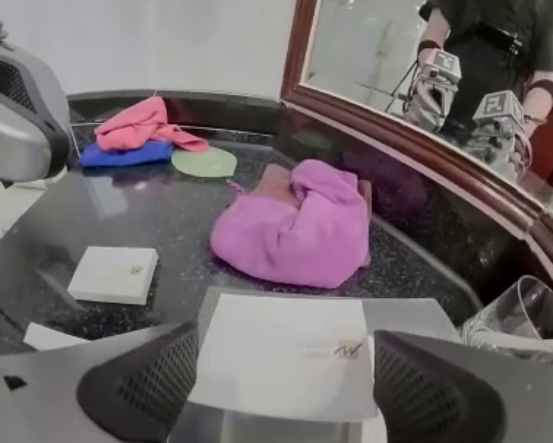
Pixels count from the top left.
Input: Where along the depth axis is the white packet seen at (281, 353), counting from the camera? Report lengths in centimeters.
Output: 10.5 cm
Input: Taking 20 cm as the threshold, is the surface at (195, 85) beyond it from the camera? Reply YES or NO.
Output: YES
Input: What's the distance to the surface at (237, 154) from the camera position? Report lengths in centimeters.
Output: 38.3 cm
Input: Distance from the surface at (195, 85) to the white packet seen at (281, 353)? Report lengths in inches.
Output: 16.0 in
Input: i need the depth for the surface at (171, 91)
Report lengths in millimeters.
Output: 340 mm
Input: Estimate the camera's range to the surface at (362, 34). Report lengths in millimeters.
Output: 223 mm
